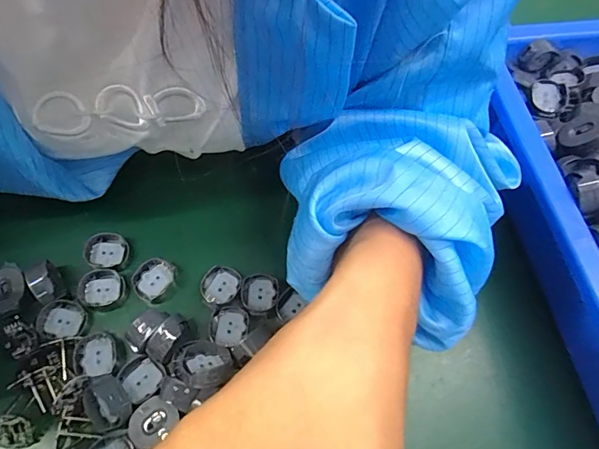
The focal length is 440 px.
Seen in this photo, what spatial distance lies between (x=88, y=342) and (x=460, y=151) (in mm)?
247

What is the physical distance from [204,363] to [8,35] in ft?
0.637

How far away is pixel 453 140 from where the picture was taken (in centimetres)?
22.3

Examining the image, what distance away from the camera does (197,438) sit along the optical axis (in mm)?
118

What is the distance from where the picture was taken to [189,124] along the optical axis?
237mm

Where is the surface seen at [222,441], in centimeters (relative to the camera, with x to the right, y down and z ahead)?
(-2.0, 5.5, 11.7)

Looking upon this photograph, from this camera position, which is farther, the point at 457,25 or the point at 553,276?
the point at 553,276

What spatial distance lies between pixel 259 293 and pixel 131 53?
16.9cm

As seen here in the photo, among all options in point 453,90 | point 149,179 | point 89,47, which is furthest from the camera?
point 149,179

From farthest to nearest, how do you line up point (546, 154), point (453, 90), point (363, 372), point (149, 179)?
point (149, 179) → point (546, 154) → point (453, 90) → point (363, 372)

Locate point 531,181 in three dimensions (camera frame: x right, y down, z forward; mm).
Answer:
(146, -28, 278)

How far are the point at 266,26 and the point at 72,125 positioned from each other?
0.124 metres

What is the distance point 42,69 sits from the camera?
0.197m

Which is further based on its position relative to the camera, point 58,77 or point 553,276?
point 553,276

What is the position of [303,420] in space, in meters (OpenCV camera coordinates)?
(0.001, 0.049, 0.116)

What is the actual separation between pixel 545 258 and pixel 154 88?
25.3cm

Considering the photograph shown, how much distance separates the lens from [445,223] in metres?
0.164

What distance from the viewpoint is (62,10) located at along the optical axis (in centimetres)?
17.4

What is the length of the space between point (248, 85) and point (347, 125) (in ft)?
0.202

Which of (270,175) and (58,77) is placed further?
(270,175)

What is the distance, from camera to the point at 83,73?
20.4cm

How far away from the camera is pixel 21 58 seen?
0.622ft

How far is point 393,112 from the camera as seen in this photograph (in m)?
0.234
